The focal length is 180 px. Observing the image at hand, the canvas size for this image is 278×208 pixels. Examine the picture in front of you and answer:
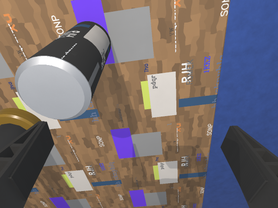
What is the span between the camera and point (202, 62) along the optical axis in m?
0.26

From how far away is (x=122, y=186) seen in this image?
16.89 inches

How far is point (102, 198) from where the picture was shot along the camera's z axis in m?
0.46

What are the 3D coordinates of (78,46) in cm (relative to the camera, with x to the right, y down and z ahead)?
(-4.9, -4.7, 14.3)

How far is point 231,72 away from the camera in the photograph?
3.333ft

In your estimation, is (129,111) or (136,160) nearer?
(129,111)

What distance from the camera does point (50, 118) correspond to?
0.31 metres

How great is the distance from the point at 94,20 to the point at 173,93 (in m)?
0.15

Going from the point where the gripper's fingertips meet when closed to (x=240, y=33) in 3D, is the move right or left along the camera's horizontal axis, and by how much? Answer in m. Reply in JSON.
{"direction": "right", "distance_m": 0.510}

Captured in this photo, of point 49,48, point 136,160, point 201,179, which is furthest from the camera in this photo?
point 201,179

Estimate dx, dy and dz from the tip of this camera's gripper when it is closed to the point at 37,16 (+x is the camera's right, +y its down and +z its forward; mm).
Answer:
(-125, -126, 116)

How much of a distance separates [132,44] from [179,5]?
0.07 meters

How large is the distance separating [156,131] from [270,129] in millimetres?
1311

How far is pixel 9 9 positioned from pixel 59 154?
0.26m

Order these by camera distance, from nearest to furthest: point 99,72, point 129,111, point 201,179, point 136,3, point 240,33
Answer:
point 99,72, point 136,3, point 129,111, point 201,179, point 240,33

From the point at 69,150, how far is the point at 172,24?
296 mm

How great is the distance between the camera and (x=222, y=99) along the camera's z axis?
1.12 metres

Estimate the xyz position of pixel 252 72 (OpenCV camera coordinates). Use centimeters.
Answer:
(65.3, -18.0, 101.6)

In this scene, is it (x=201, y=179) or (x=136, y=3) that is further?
(x=201, y=179)

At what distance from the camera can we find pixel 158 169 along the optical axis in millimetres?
395

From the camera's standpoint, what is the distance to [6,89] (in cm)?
27.4

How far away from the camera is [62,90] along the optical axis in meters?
0.12

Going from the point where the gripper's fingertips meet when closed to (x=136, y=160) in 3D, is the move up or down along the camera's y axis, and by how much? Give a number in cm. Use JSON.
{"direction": "down", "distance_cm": 10.3}

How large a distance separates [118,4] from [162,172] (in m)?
0.34

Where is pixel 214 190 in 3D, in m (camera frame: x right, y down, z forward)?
(0.728, 0.837, 1.715)

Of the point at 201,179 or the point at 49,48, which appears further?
the point at 201,179

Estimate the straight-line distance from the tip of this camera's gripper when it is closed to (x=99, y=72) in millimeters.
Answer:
81
